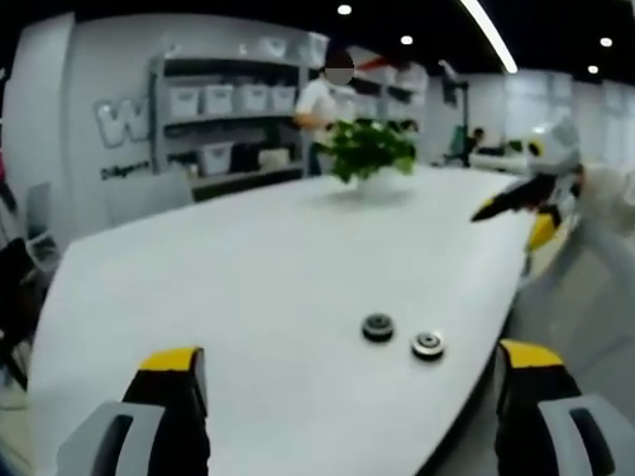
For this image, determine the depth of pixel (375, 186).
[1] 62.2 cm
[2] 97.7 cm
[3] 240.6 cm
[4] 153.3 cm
[2]
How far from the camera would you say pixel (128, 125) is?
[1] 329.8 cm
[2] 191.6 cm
[2]
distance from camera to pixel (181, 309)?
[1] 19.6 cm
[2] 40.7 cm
[2]
